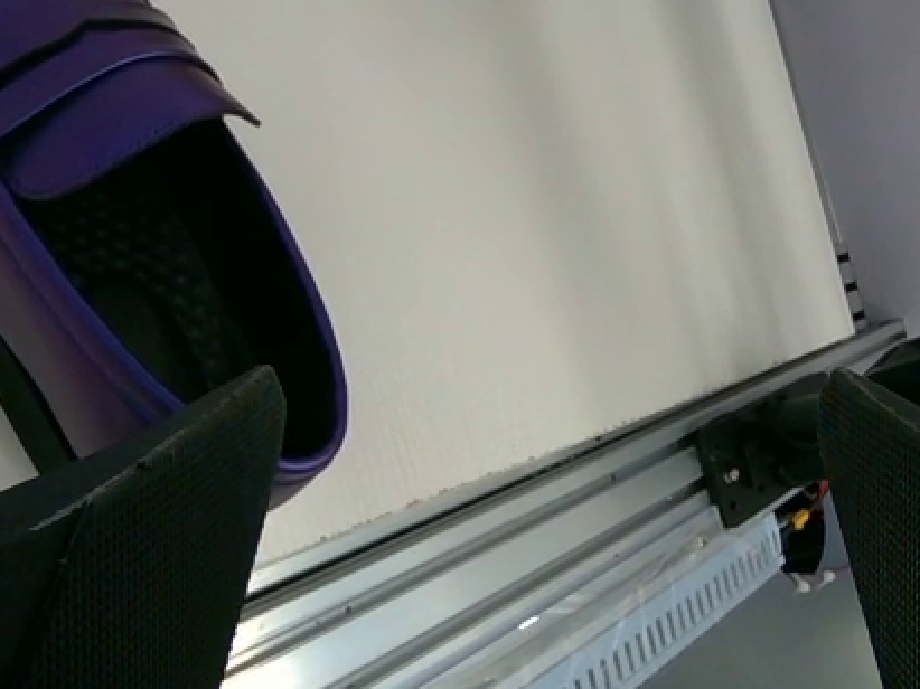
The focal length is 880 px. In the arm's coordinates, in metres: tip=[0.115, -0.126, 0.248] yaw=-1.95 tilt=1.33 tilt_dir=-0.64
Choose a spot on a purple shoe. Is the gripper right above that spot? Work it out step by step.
Purple shoe: pixel (41, 142)
Where the gripper would land: (57, 497)
Offset right in the picture ≈ -0.045 m
Offset up in the picture ≈ 0.094 m
Picture right, in the arm's axes = (cos(yaw), sin(yaw)) = (cos(-1.95), sin(-1.95)) = (-0.370, -0.929)
Picture up, in the arm's axes = (-sin(yaw), cos(yaw)) = (0.929, -0.370)
Move = offset right · picture right + offset up · picture up = -0.045 · (-0.370, -0.929) + 0.094 · (0.929, -0.370) = (0.104, 0.007) m
New position = tip + move = (0.115, -0.126) + (0.104, 0.007) = (0.219, -0.119) m
Length of the move = √(0.104² + 0.007²) = 0.104 m
Lined up (within 0.02 m)? 0.104 ≥ 0.02, so no
